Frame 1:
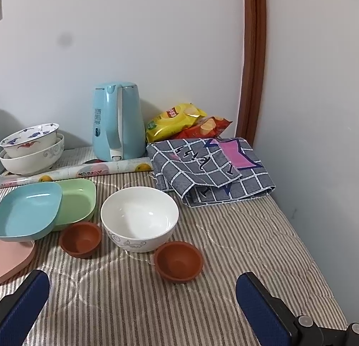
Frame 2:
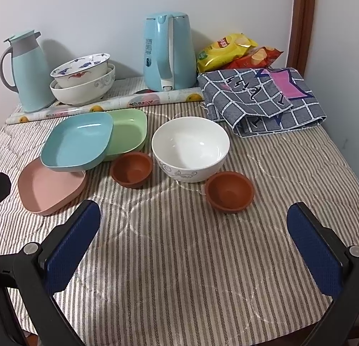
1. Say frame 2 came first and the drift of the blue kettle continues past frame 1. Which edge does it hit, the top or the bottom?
the bottom
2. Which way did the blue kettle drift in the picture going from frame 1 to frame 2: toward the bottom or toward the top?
toward the top
